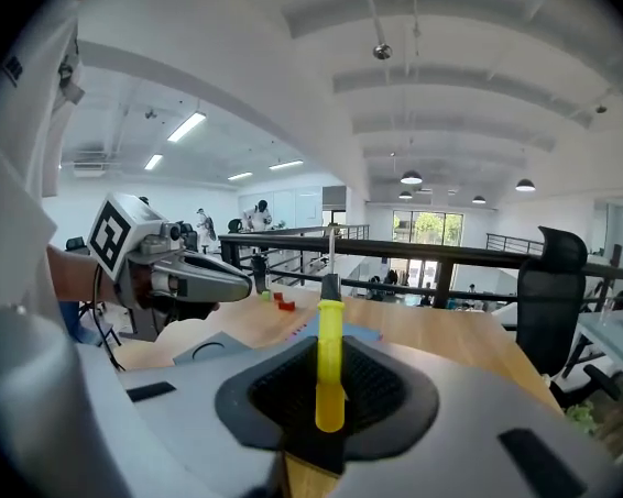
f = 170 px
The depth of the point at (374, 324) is 526 mm.
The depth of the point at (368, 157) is 4915 mm.
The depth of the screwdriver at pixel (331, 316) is 111 mm.
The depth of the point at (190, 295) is 162 mm.
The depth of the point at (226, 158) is 5467 mm.
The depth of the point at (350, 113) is 3267 mm.
